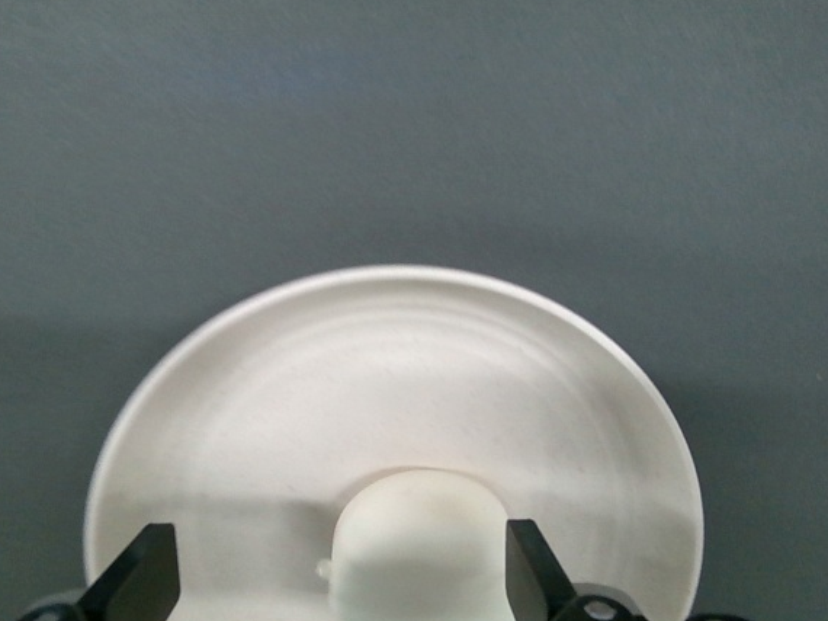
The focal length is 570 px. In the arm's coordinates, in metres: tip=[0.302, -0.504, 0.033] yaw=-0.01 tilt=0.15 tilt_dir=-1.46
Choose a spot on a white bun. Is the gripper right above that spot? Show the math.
White bun: at (419, 560)
Where the gripper would land: (346, 518)
Gap right in the image ≈ 0.023 m
Gap up in the image ≈ -0.011 m
Image right, in the arm's axes = (cos(yaw), sin(yaw)) = (cos(-0.01), sin(-0.01)) = (1.000, -0.010)
Image up, in the arm's axes = (-sin(yaw), cos(yaw)) = (0.010, 1.000)
Move = gap right × image right + gap up × image up = 0.023 × (1.000, -0.010) + (-0.011) × (0.010, 1.000) = (0.023, -0.011) m
New position = tip + move = (0.302, -0.504) + (0.023, -0.011) = (0.325, -0.515) m
Length of the move = √(0.023² + (-0.011)²) = 0.025 m
Lined up (within 0.02 m)? 0.025 ≥ 0.02, so no
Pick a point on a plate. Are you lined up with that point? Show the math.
Plate: at (346, 368)
Where the gripper would land: (346, 518)
Gap right in the image ≈ 0.001 m
Gap up in the image ≈ 0.048 m
Image right, in the arm's axes = (cos(yaw), sin(yaw)) = (cos(-0.01), sin(-0.01)) = (1.000, -0.010)
Image up, in the arm's axes = (-sin(yaw), cos(yaw)) = (0.010, 1.000)
Move = gap right × image right + gap up × image up = 0.001 × (1.000, -0.010) + 0.048 × (0.010, 1.000) = (0.001, 0.048) m
New position = tip + move = (0.302, -0.504) + (0.001, 0.048) = (0.303, -0.456) m
Length of the move = √(0.001² + 0.048²) = 0.048 m
Lined up (within 0.02 m)? 0.048 ≥ 0.02, so no
